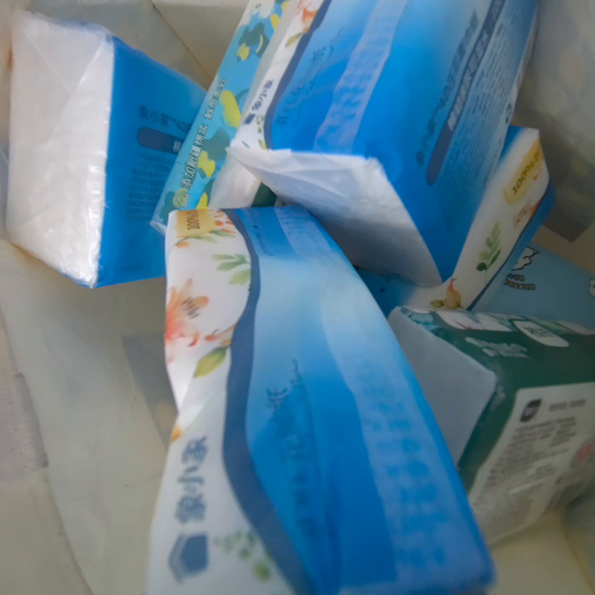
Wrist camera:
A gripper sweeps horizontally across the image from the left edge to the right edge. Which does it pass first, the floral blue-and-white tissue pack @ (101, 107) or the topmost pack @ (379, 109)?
The floral blue-and-white tissue pack

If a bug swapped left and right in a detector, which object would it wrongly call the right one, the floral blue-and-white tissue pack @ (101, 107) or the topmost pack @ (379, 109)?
The floral blue-and-white tissue pack

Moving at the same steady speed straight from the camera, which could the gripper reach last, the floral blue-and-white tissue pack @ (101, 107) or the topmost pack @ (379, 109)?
The floral blue-and-white tissue pack

